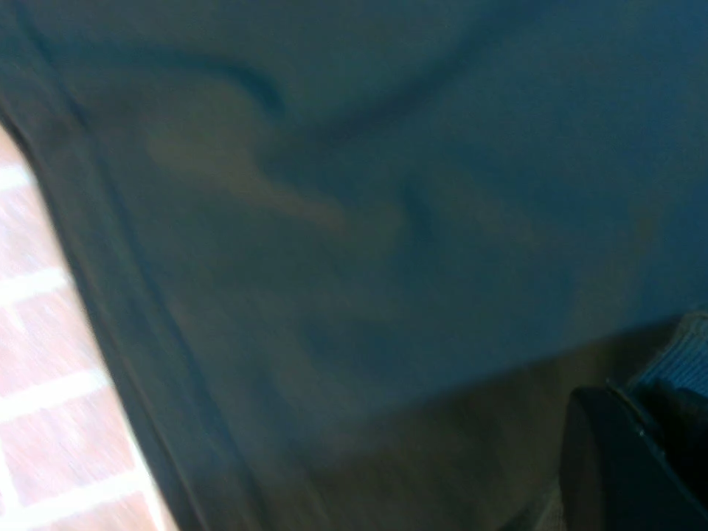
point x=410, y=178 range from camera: 270 mm
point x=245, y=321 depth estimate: 261 mm
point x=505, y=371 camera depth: 274 mm
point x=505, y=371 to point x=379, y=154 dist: 103 mm
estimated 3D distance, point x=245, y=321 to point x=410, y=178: 87 mm
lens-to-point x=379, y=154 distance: 269 mm
